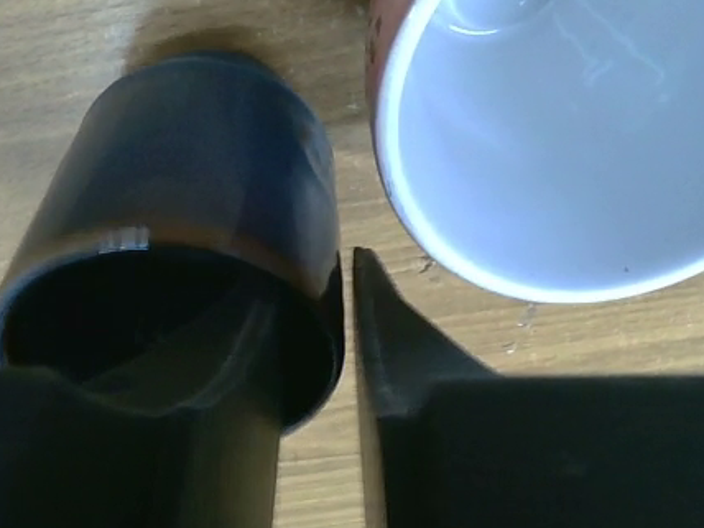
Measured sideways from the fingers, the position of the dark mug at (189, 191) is 2.1 cm to the left.
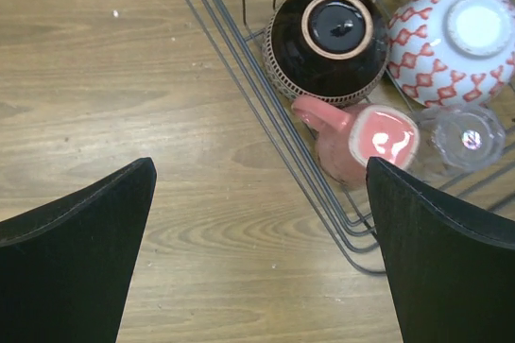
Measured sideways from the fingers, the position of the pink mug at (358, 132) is 6.1 cm to the right.
